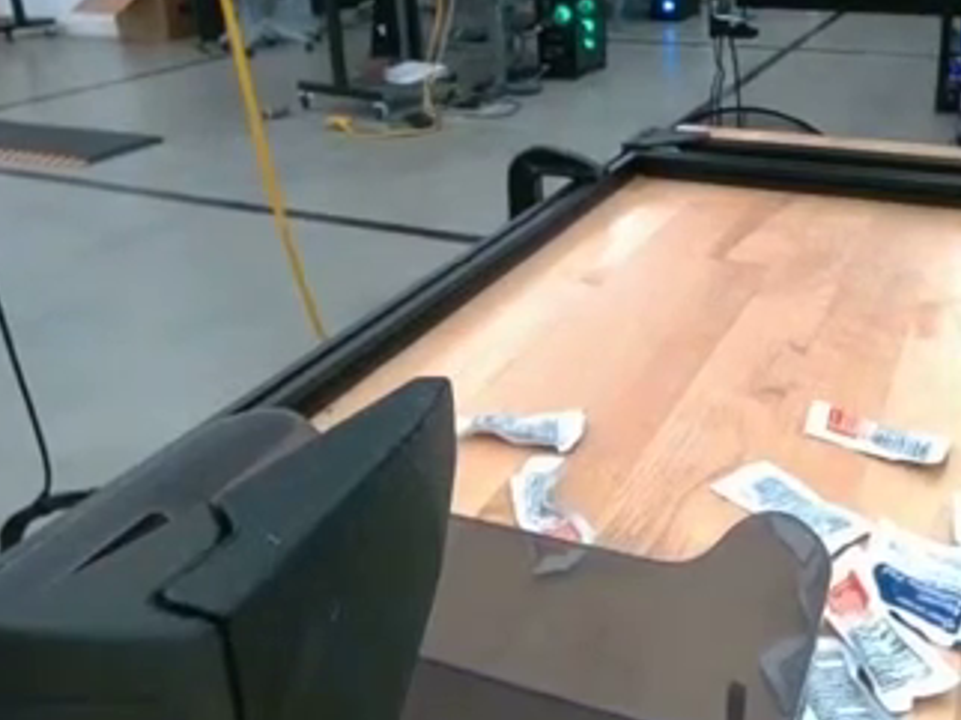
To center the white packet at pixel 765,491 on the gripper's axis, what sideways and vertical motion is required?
4.7 cm right, 17.8 cm down

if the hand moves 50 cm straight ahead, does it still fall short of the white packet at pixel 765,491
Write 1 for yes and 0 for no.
0

